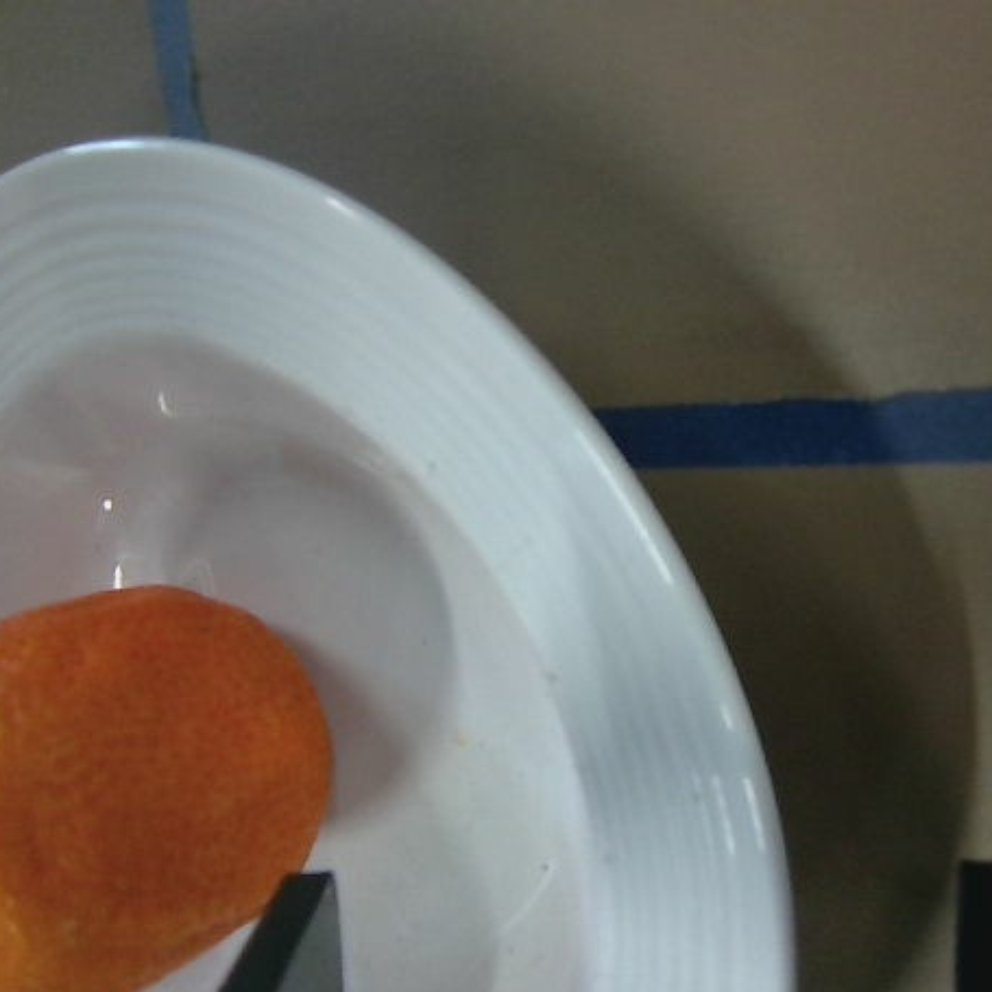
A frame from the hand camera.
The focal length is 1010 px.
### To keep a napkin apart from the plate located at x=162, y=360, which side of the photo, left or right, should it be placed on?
right

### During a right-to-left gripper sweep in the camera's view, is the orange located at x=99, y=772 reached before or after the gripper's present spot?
after

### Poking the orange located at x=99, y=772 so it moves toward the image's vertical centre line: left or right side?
left

